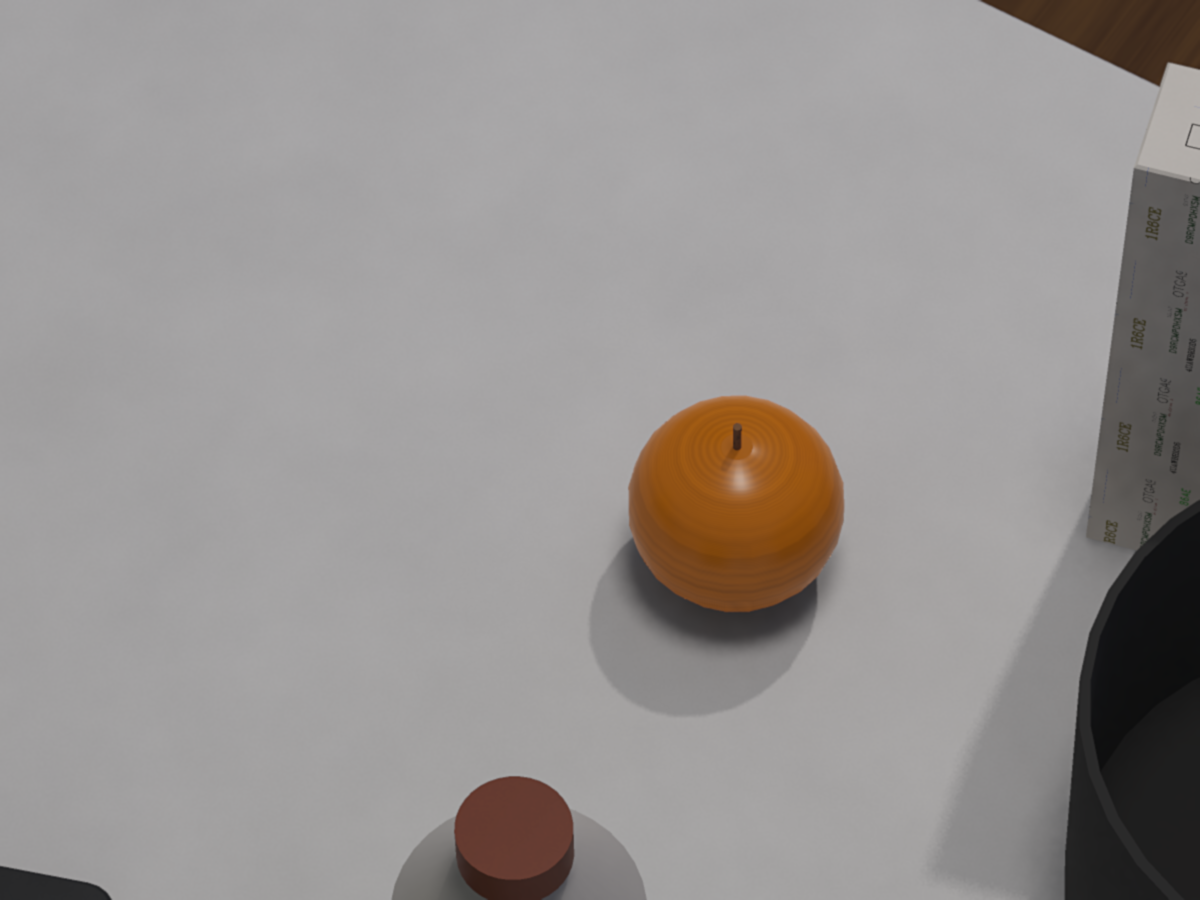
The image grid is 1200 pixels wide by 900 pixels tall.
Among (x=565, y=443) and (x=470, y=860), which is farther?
(x=565, y=443)

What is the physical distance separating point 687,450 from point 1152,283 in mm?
148

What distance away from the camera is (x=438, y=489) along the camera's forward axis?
1406mm

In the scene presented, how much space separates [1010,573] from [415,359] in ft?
0.640

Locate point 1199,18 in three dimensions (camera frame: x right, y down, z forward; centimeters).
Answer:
(30.7, -22.1, 239.8)

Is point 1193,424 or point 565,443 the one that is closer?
point 1193,424

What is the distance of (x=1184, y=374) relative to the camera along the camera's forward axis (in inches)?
51.62

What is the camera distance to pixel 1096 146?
147.6 cm

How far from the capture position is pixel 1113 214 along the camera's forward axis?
1.461m

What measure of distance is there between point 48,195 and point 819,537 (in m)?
0.287

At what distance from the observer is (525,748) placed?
4.442 ft

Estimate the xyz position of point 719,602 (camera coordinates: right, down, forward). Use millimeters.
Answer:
(35, 44, 1353)

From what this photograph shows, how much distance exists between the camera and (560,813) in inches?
46.34

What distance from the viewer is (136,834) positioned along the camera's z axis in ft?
4.394

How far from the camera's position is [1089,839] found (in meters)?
1.257

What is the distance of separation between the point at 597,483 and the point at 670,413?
34 millimetres

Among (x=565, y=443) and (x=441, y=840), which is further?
(x=565, y=443)

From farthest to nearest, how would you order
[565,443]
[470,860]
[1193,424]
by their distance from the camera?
1. [565,443]
2. [1193,424]
3. [470,860]

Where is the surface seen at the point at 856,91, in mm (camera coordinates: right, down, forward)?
(82, -114, 1490)

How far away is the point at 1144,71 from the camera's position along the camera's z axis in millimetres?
2379

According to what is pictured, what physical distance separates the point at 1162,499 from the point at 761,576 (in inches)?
4.77

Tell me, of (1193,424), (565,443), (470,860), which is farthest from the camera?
(565,443)

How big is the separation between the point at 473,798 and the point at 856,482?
26.2 centimetres
